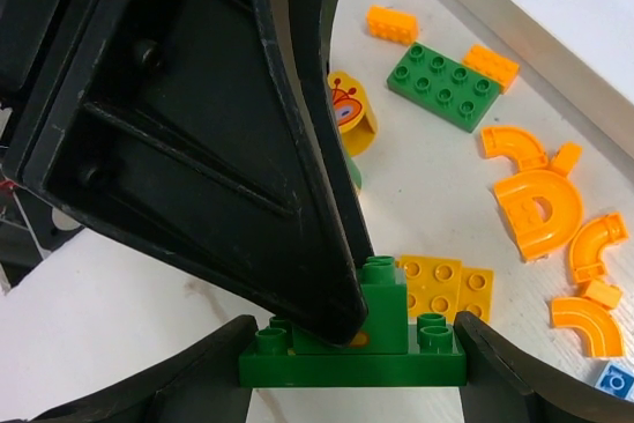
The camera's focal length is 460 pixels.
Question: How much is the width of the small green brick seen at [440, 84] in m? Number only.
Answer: 0.034

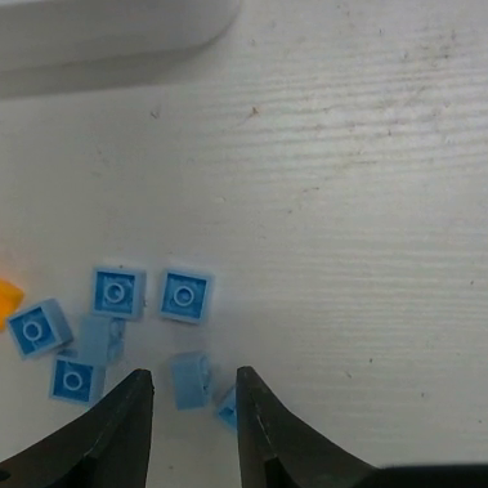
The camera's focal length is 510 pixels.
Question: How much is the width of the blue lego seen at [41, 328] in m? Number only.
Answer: 0.018

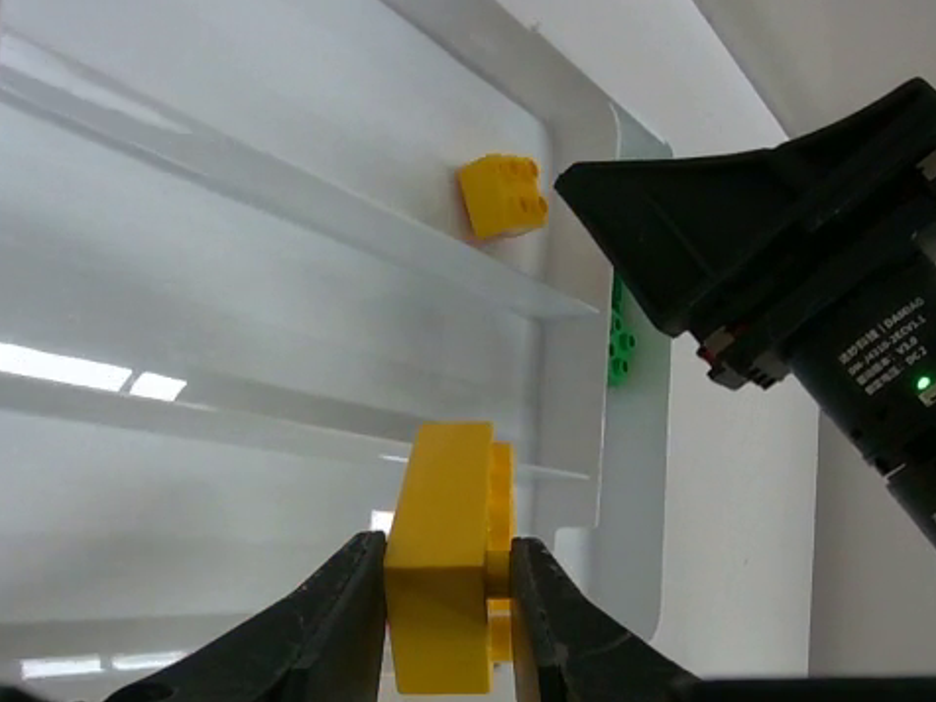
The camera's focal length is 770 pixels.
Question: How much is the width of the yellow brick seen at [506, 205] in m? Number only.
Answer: 0.033

